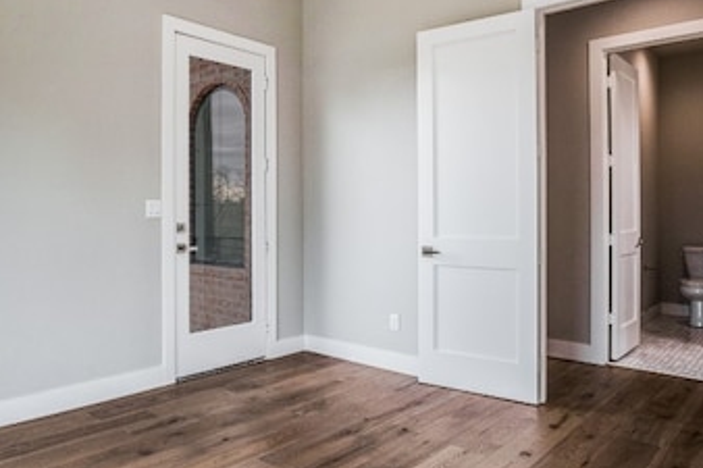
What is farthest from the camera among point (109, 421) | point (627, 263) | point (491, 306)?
point (627, 263)

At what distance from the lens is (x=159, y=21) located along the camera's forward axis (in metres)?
3.80

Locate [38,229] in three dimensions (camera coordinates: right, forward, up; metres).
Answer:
(-1.79, 3.19, 0.02)

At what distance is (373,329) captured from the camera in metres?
4.65

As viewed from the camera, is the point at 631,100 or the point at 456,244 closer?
the point at 456,244

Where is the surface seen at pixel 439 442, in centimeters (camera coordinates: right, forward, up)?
(43, 321, -107)

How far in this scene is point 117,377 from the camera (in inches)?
143

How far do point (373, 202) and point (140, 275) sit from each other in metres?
1.83

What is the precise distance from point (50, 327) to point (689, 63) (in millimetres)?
6948

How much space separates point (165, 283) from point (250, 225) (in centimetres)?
92

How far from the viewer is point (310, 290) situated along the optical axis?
5.00 m

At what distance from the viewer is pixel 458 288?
13.5 feet

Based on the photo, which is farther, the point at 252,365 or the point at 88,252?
the point at 252,365

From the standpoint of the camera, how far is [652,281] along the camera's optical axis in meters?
7.21

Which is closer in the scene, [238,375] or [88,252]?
[88,252]

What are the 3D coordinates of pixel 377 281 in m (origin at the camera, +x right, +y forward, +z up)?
(0.17, 4.63, -0.36)

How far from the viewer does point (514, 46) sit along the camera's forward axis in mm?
3885

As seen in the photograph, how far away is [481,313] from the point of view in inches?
159

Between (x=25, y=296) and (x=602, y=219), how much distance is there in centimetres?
409

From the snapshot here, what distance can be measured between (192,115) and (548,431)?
2.94 m

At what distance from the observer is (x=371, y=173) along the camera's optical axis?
4.64 meters

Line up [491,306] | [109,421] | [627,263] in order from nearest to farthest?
[109,421]
[491,306]
[627,263]

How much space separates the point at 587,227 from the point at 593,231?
6 cm
